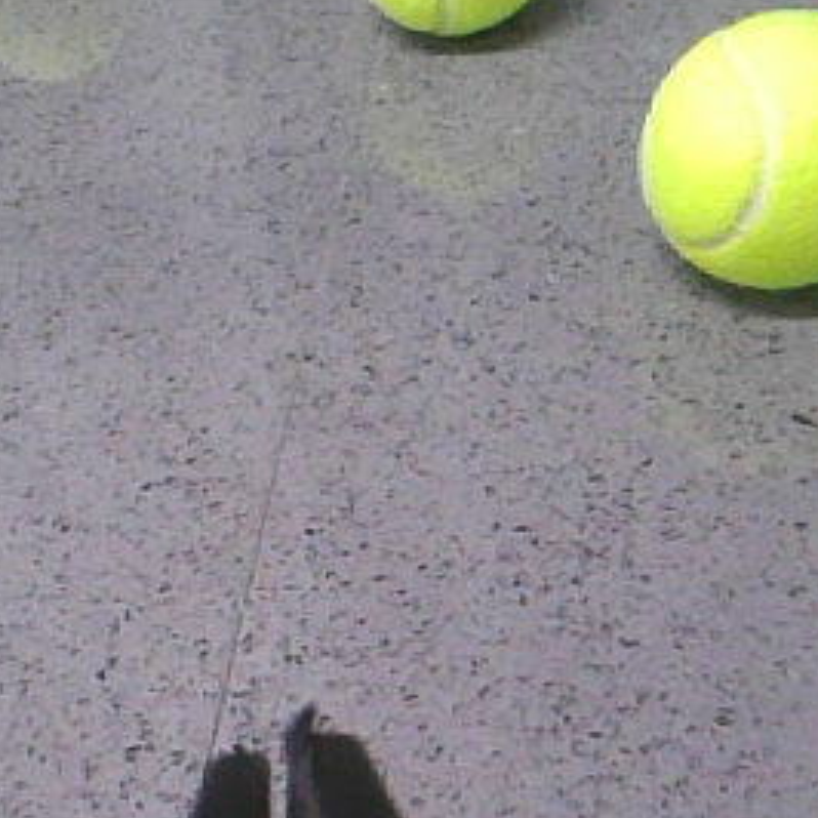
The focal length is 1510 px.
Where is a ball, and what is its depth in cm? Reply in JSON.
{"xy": [785, 142], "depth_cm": 34.8}
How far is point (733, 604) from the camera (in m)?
0.320
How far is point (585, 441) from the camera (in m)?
0.360
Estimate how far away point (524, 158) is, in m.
0.448
